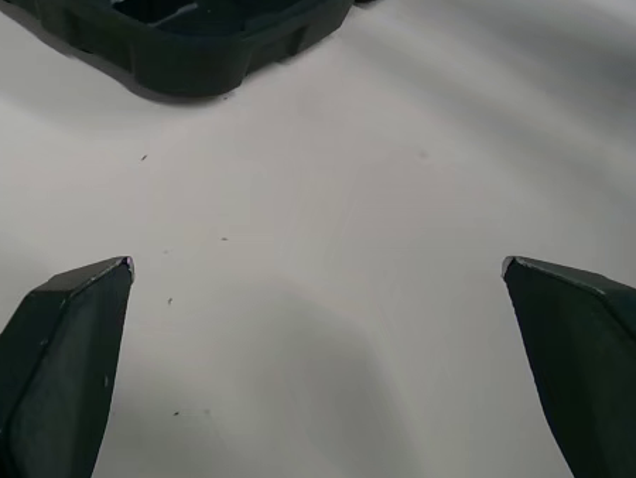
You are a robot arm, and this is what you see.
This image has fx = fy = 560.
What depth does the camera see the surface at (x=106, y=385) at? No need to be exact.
0.08 m
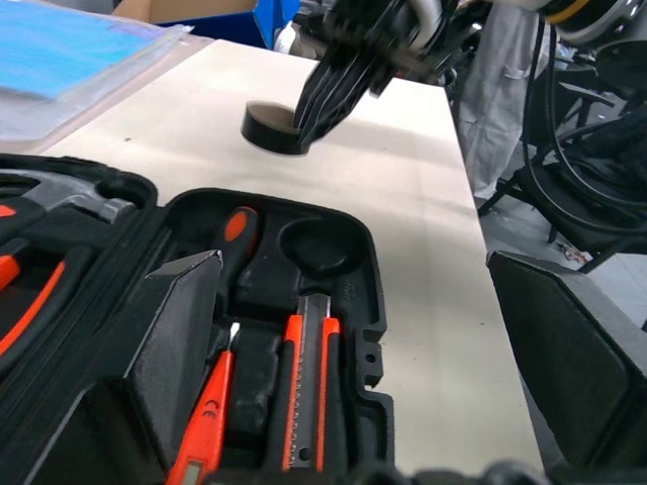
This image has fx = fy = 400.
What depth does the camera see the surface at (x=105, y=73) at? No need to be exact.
0.44 m
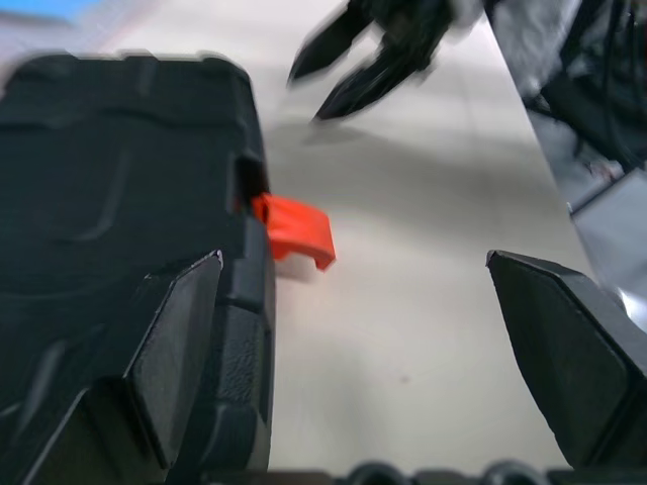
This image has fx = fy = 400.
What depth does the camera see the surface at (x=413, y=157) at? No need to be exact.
0.28 m
